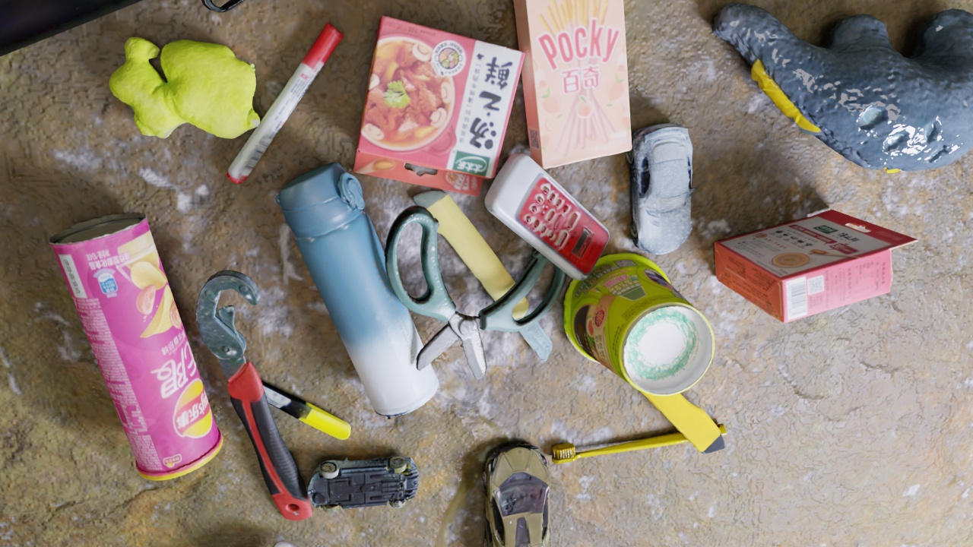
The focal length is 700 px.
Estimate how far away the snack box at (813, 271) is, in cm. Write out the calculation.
Edge pixels: (734, 291), (914, 238)
True span parallel to the image plane ≈ 17.0 cm
Span in pixels = √((914 - 734)² + (291 - 238)²) = 188 px
Distance = focal length · true span / span in pixels = 700 · 17.0 / 188 = 63.3 cm
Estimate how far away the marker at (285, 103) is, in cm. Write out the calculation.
Edge pixels: (336, 28), (232, 181)
True span parallel to the image plane ≈ 14.5 cm
Span in pixels = √((336 - 232)² + (181 - 28)²) = 185 px
Distance = focal length · true span / span in pixels = 700 · 14.5 / 185 = 54.9 cm
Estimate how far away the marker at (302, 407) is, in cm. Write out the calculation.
Edge pixels: (264, 391), (350, 434)
True span parallel to the image plane ≈ 8.8 cm
Span in pixels = √((350 - 264)² + (434 - 391)²) = 96 px
Distance = focal length · true span / span in pixels = 700 · 8.8 / 96 = 64.2 cm
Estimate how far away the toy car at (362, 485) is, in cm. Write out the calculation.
Edge pixels: (308, 483), (418, 481)
True span parallel to the image plane ≈ 10.6 cm
Span in pixels = √((418 - 308)² + (483 - 481)²) = 110 px
Distance = focal length · true span / span in pixels = 700 · 10.6 / 110 = 67.5 cm
